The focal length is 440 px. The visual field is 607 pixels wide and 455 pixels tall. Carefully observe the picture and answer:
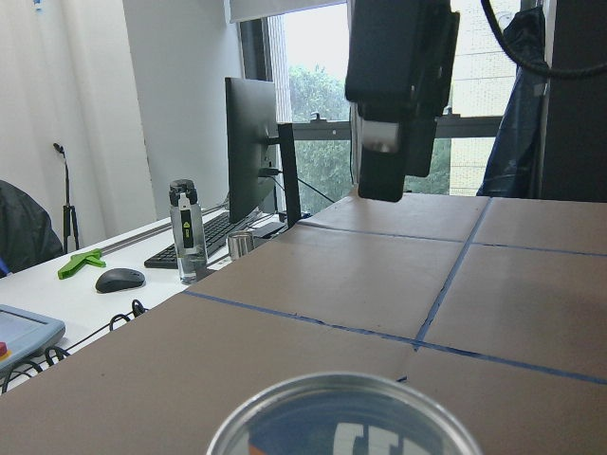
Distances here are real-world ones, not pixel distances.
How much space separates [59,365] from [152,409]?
17.5 centimetres

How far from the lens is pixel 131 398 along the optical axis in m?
0.481

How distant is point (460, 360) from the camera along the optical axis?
0.511m

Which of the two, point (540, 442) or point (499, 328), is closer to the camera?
point (540, 442)

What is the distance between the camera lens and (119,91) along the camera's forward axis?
2290mm

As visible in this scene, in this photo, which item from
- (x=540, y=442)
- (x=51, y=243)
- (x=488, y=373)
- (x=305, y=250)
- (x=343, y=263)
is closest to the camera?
(x=540, y=442)

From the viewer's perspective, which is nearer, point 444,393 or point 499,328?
point 444,393

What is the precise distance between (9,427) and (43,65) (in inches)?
96.22

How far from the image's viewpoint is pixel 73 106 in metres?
2.407

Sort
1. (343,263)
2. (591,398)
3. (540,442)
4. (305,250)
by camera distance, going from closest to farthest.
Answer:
(540,442), (591,398), (343,263), (305,250)

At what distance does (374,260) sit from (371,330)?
0.852 ft

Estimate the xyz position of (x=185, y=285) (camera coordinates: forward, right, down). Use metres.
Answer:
(1.027, -0.276, 0.130)

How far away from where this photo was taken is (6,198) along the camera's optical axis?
1313 mm

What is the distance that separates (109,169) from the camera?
2459 mm

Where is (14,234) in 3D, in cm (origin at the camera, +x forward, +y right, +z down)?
(129.4, -85.1, 1.3)

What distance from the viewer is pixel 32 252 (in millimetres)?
1341

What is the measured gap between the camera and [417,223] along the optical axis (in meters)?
1.045

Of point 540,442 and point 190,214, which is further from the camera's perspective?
point 190,214

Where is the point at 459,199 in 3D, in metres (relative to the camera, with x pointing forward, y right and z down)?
(1.238, 0.436, -0.086)

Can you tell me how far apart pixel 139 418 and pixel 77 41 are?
2.441 metres

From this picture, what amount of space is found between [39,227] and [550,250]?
4.648ft

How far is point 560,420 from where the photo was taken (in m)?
0.411

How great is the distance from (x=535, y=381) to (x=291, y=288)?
382 millimetres
